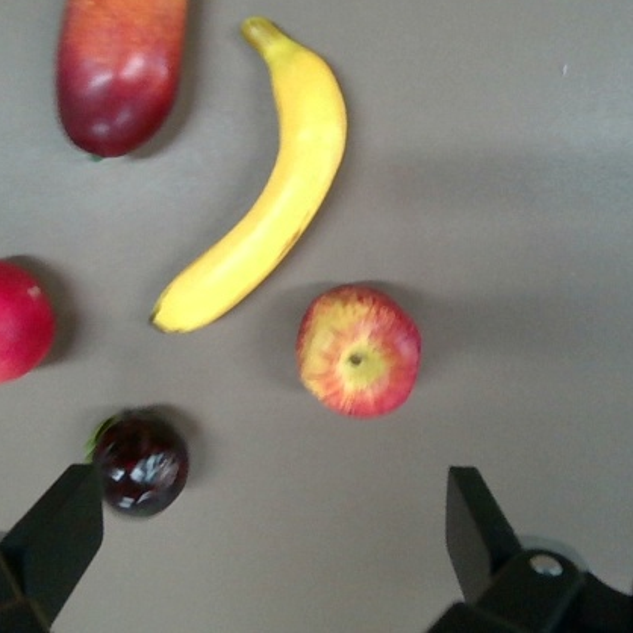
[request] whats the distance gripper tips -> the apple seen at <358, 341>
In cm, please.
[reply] 15.5
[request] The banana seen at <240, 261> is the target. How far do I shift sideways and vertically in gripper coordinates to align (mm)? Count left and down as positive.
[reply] (30, -56)
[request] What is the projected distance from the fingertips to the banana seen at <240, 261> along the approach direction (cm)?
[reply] 17.2
